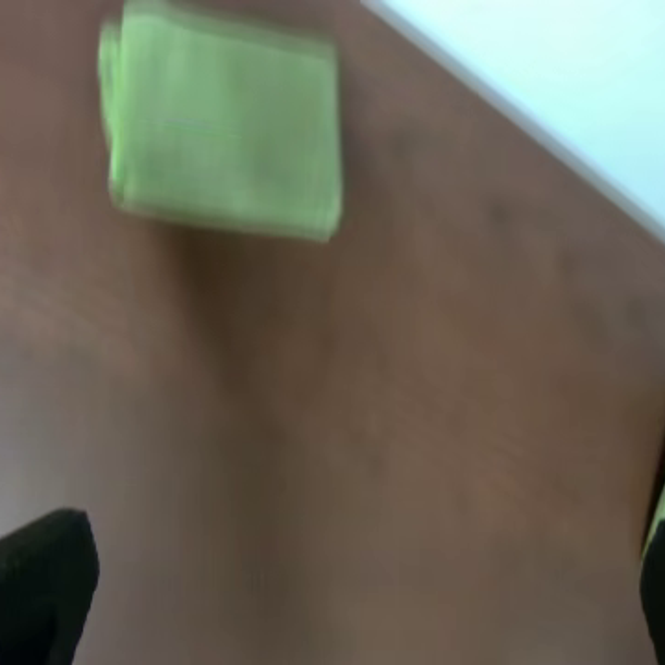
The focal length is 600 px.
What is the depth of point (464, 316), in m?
0.504
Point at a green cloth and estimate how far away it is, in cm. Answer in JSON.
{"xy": [218, 85], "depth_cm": 39.4}
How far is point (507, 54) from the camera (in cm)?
52.7
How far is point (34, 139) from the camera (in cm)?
35.5
